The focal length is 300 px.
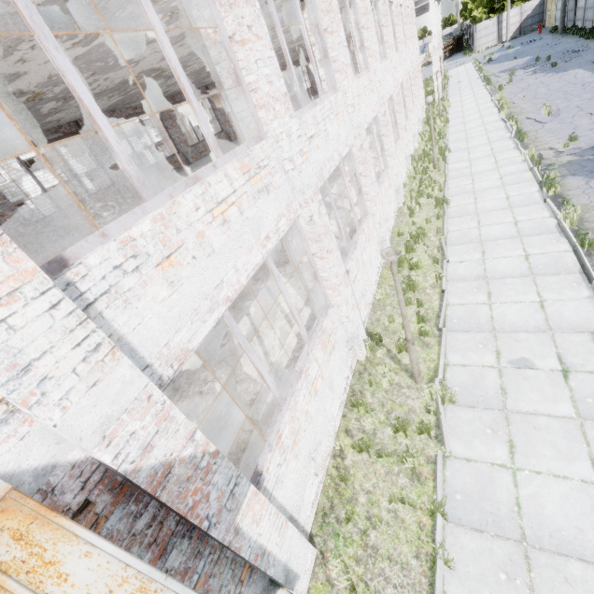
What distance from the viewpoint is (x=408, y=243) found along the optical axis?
400 inches

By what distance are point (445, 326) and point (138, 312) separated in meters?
7.01

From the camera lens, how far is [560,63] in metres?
23.4

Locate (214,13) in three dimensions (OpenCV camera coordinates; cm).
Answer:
(-108, -369, 388)

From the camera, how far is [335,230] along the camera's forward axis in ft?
37.2

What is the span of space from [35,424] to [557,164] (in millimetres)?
16418

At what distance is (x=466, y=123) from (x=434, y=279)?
1758 centimetres

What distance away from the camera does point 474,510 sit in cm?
452

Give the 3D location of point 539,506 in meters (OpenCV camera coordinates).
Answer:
(3.47, 3.00, 4.30)

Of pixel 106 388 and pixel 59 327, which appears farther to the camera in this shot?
pixel 106 388

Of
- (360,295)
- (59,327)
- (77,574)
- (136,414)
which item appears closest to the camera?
(77,574)

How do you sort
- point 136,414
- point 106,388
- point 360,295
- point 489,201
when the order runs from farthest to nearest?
point 489,201, point 360,295, point 136,414, point 106,388

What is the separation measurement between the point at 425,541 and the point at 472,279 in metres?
6.43

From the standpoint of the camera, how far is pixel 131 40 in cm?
643

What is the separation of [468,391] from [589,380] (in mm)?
1948

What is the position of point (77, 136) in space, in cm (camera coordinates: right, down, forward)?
(-881, -644, 1196)

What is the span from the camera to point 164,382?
282 cm

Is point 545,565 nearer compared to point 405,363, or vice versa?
point 545,565

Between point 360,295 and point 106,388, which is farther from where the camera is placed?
point 360,295

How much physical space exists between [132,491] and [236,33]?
5.43 metres

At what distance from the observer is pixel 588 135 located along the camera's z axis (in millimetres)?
12575

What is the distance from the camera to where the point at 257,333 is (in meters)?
7.94

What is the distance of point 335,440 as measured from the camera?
6.15 metres
